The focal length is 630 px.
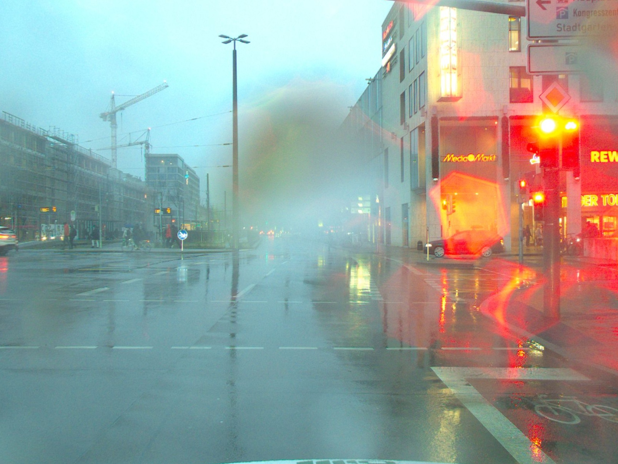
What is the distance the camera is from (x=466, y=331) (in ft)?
30.5

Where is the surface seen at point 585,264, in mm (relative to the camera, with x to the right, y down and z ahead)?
(10492, 1177, 23680)

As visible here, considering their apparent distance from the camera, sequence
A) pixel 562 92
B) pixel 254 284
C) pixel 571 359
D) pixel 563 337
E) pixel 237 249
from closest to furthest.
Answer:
1. pixel 571 359
2. pixel 563 337
3. pixel 562 92
4. pixel 254 284
5. pixel 237 249

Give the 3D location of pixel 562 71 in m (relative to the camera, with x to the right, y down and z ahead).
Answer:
(4.29, -2.59, 10.52)

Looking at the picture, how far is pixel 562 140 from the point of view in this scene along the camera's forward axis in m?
48.4

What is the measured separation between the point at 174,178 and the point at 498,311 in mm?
30129

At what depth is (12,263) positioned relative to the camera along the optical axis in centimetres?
3408

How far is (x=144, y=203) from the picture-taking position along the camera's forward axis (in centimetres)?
3861

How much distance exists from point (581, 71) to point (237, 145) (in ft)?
121

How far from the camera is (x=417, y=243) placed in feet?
167

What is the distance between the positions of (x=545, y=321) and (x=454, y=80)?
421cm

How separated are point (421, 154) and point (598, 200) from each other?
15.5m

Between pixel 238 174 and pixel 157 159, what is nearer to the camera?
pixel 157 159

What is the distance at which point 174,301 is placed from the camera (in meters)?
38.9

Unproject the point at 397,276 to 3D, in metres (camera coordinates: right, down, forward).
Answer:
(8.05, 3.84, 56.52)

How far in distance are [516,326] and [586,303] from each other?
3153 millimetres

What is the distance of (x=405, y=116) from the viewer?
2057 inches

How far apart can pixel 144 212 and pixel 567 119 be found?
3053 centimetres

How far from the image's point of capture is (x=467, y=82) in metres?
10.9

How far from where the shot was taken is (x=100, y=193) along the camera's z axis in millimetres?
45536

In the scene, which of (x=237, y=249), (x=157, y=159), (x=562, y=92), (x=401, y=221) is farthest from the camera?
(x=401, y=221)

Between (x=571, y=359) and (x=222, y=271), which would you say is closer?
(x=571, y=359)

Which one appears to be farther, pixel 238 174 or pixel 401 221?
pixel 401 221
